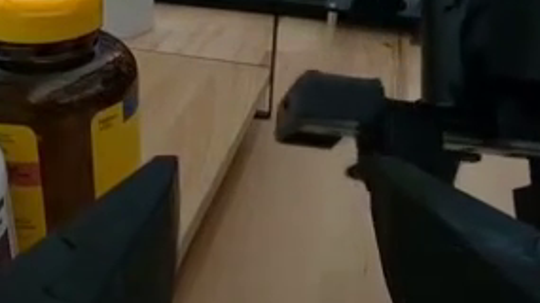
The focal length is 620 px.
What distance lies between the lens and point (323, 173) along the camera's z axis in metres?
0.460

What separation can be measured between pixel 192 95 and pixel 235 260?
138 mm

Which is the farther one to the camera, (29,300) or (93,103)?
(93,103)

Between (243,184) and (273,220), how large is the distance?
43 millimetres

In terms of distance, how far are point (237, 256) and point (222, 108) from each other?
11.2 centimetres

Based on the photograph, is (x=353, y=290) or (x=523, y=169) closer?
(x=353, y=290)

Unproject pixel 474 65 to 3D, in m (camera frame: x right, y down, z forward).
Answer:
(0.082, -0.035, 0.248)

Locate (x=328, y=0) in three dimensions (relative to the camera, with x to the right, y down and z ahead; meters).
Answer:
(0.073, -0.190, 0.763)

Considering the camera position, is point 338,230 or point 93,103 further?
point 338,230

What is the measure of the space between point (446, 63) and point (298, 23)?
49.5 centimetres

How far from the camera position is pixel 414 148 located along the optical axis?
24.0 centimetres

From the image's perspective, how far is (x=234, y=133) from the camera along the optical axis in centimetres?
40.6

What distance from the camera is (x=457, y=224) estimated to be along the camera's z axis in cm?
8.2

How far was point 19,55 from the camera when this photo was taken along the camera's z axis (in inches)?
8.34

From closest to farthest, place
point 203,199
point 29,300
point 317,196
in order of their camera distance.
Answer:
point 29,300, point 203,199, point 317,196

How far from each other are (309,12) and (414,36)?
0.435 feet

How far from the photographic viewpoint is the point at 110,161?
0.235 metres

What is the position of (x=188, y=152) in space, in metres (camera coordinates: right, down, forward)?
(-0.051, 0.000, 0.382)

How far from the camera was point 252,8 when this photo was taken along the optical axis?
30.49 inches

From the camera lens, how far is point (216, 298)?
34.3 centimetres

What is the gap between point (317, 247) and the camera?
387 millimetres

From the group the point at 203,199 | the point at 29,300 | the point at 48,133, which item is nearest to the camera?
the point at 29,300
